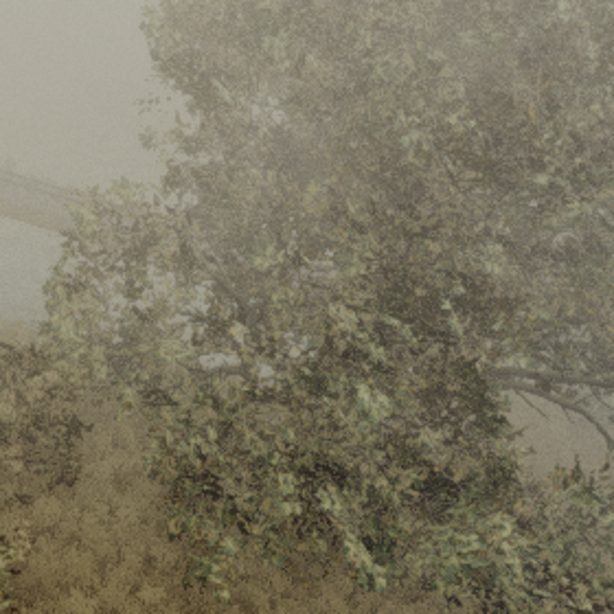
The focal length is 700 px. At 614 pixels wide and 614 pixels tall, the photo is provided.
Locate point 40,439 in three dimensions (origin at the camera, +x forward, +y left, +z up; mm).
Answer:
(15234, 5821, -2805)

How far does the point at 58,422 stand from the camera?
1522 cm

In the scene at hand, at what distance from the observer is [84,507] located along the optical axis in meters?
16.3

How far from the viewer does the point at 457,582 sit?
43.5 feet

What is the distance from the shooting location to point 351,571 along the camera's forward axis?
12.8m

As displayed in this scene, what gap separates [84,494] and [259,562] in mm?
4180

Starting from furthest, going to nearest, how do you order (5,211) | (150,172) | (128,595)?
(150,172), (5,211), (128,595)

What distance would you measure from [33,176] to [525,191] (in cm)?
3138

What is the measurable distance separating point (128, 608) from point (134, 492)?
12.1 feet

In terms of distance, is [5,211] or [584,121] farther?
[5,211]

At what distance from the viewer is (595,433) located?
33.0 m

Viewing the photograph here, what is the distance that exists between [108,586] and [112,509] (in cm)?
273

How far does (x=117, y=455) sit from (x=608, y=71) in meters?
13.8

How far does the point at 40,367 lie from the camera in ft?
49.9

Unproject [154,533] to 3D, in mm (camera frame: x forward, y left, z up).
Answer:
(15970, 3407, -4713)

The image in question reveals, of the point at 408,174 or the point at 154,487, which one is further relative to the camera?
the point at 154,487

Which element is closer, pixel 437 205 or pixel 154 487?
pixel 437 205

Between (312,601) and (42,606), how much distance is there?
5.73 m

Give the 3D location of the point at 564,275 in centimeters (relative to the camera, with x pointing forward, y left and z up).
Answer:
(1382, -445, 75)

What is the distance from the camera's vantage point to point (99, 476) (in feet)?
56.5

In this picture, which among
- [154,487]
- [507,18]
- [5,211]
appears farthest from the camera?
[5,211]
